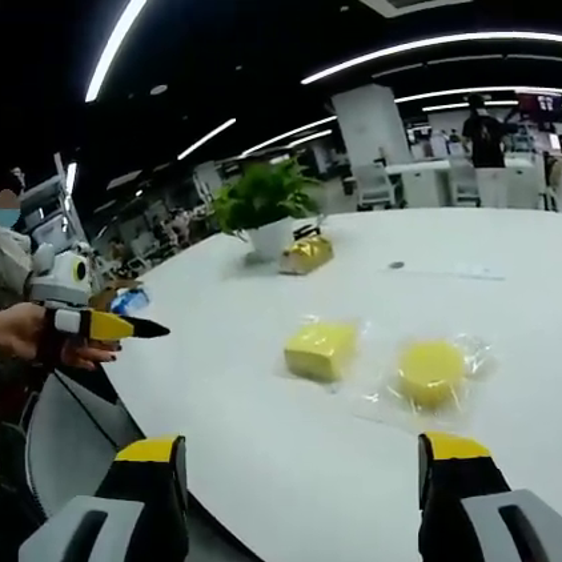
viewer distance to the yellow silicone block located at (318,353) (inches): 14.6
the yellow silicone block located at (318,353) - width (inches): 3.8
